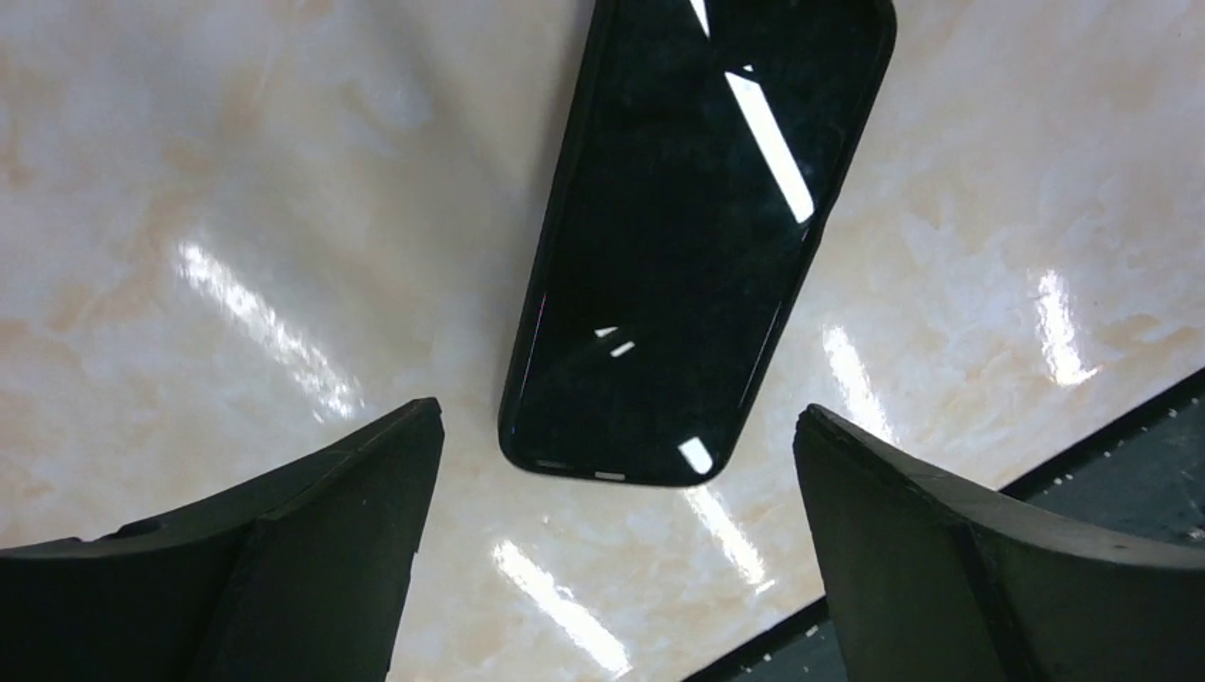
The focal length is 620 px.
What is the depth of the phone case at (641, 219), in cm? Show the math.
Real span ~ 7.6 cm
Opposite edges: (549, 198), (812, 260)
Span in pixels = sqrt((812 - 549)**2 + (260 - 198)**2) = 270 px
Depth = focal length * real span / span in pixels = 620 * 7.6 / 270 = 17.5 cm
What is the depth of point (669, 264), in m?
0.167
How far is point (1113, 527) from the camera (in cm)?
28.0
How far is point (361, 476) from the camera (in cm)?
10.4
